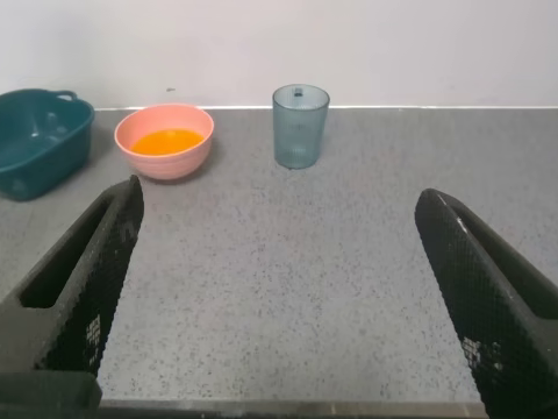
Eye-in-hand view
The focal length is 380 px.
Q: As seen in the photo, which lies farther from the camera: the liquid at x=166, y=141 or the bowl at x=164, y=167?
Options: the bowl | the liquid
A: the liquid
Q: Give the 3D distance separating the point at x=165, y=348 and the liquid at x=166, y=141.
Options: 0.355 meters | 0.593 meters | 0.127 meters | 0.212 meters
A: 0.355 meters
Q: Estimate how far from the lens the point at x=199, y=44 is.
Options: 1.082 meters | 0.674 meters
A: 0.674 meters
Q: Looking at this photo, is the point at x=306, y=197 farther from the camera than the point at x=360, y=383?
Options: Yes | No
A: Yes
